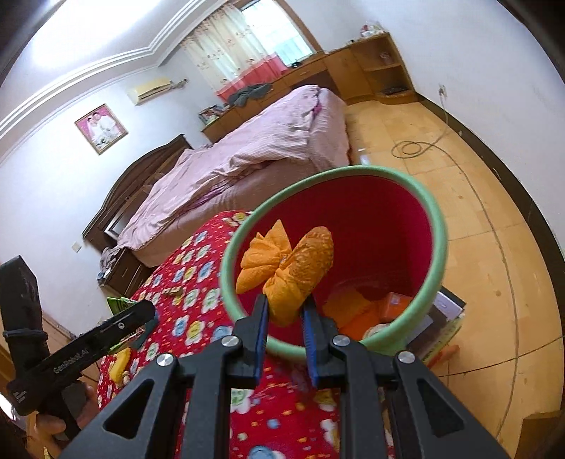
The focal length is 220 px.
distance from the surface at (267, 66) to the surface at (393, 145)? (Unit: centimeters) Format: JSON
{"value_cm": 251.2}
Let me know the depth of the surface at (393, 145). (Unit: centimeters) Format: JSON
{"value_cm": 129.0}
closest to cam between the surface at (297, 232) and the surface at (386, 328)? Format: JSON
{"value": "surface at (386, 328)"}
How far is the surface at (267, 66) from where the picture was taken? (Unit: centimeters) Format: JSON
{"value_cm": 243.0}
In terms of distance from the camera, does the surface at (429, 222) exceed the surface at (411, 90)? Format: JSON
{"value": false}
